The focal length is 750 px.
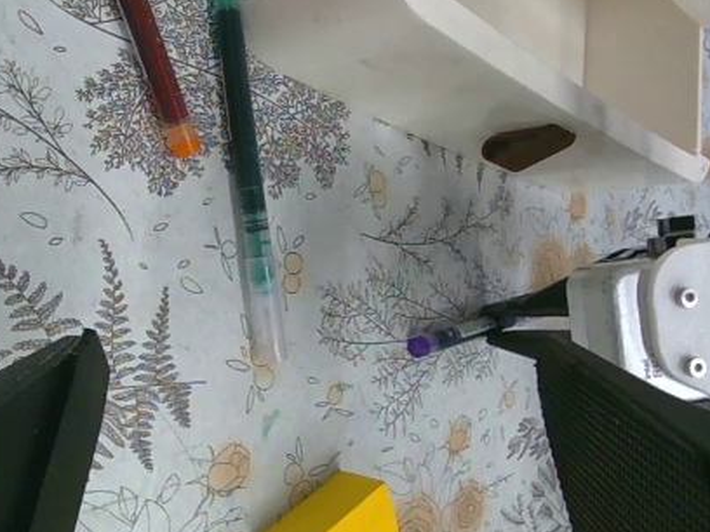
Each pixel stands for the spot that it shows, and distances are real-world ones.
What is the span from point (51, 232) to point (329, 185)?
121 millimetres

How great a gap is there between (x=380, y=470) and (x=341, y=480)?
0.103ft

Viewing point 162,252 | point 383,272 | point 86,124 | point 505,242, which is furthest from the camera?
point 505,242

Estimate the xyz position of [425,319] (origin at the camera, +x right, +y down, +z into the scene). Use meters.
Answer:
(0.032, 0.025, 0.354)

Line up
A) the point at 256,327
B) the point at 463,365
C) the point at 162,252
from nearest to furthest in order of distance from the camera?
1. the point at 162,252
2. the point at 256,327
3. the point at 463,365

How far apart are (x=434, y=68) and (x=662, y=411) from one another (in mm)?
194

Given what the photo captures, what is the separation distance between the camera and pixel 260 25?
26.7 cm

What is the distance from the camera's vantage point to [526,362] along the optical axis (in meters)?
0.418

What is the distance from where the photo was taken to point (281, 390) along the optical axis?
11.38 inches

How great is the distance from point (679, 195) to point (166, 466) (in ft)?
1.539

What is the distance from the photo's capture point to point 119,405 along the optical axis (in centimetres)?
24.0

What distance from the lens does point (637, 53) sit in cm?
42.9

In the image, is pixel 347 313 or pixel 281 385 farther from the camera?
pixel 347 313

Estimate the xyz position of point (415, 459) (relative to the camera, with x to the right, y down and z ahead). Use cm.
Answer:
(2.7, 8.9, 34.7)

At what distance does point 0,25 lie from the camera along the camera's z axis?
212mm

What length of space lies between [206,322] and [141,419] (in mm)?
40

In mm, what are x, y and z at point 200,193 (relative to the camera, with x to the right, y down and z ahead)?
(-55, -25, 262)

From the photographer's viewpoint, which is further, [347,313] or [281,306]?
[347,313]

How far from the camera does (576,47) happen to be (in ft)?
1.459

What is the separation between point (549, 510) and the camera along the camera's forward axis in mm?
434

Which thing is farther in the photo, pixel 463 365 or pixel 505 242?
pixel 505 242

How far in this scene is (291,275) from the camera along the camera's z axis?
0.294m

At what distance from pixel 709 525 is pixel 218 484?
21.0 cm
